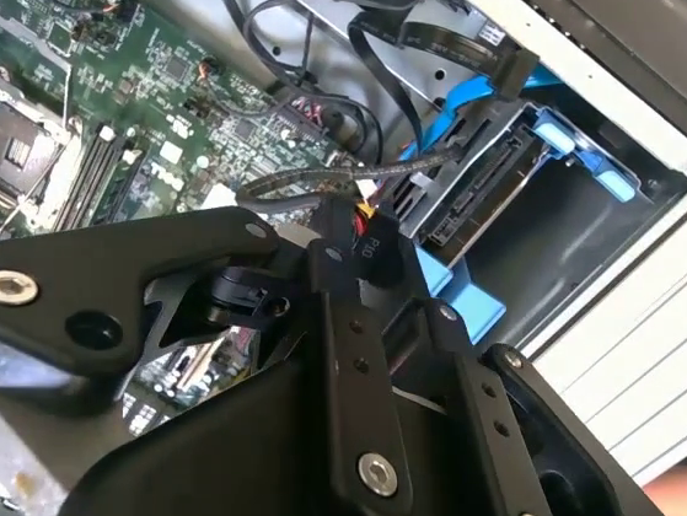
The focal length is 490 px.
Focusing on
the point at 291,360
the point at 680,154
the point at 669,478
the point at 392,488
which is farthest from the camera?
the point at 669,478

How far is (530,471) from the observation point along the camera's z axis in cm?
7.8

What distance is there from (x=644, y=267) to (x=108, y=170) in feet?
1.307

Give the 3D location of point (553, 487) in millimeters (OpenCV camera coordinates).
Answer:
(42, 46, 97)

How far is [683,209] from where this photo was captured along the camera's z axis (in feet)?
0.585

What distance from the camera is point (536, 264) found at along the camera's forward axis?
250mm

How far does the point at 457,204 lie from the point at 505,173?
23 mm

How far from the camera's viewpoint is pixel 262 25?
32.0 cm

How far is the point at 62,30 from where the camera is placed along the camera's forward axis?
325mm

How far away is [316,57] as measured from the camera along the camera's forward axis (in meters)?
0.322

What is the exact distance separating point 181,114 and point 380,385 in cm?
30.7

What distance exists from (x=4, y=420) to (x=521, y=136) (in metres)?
0.186

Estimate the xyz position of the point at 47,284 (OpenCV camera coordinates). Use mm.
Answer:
(-43, 4, 71)

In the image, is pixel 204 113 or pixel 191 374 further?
pixel 191 374

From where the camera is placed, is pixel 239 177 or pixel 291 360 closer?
pixel 291 360

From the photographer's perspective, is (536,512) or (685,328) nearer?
(536,512)

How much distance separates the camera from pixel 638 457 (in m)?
0.437

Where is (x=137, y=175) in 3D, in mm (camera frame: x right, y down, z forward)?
(-152, -61, 359)

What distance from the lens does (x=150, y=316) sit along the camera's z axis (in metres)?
0.094

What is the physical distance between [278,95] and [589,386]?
0.344m

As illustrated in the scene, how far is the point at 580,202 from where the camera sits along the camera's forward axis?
0.248m

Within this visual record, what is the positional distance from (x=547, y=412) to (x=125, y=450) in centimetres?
8.3

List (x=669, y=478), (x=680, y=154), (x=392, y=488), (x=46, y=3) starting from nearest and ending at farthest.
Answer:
(x=392, y=488), (x=680, y=154), (x=46, y=3), (x=669, y=478)
